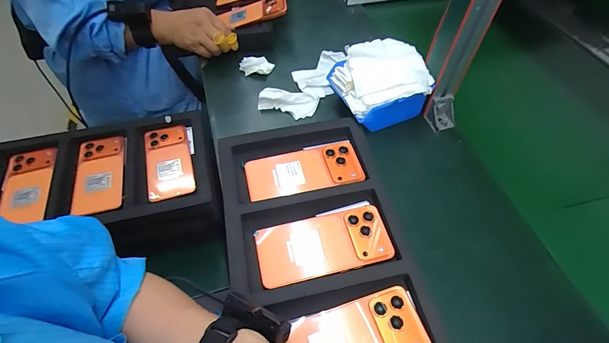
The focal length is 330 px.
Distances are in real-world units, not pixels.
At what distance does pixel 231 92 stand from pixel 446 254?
44.9 cm

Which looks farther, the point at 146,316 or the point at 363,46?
the point at 363,46

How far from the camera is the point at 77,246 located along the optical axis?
280mm

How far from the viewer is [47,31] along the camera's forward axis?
55.6 centimetres

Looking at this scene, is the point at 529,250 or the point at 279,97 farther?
the point at 279,97

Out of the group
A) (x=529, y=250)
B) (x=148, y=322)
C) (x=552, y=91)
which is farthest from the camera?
(x=552, y=91)

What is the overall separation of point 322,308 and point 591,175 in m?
1.19

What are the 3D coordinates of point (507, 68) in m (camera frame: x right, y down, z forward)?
(0.657, -0.336, 1.072)

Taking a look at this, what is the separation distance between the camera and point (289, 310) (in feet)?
1.19

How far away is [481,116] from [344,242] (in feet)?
2.85

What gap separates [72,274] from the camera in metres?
0.26

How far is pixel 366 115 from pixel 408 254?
212 mm

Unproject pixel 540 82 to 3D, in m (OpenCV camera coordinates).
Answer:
(0.771, -0.291, 1.077)

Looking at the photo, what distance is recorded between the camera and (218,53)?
64.3 centimetres

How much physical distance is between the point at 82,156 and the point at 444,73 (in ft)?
2.01

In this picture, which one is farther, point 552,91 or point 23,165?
point 552,91

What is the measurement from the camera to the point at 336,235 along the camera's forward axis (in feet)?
1.38

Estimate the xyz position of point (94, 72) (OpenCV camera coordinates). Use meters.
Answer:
(-0.461, -0.218, 0.724)

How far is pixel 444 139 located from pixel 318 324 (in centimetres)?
34.9

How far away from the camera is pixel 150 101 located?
2.657ft

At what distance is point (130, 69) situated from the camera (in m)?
0.73

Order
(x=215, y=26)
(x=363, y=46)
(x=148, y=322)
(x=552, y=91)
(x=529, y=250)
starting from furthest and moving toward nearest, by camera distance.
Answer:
1. (x=552, y=91)
2. (x=215, y=26)
3. (x=363, y=46)
4. (x=529, y=250)
5. (x=148, y=322)

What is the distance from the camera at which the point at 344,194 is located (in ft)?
1.46
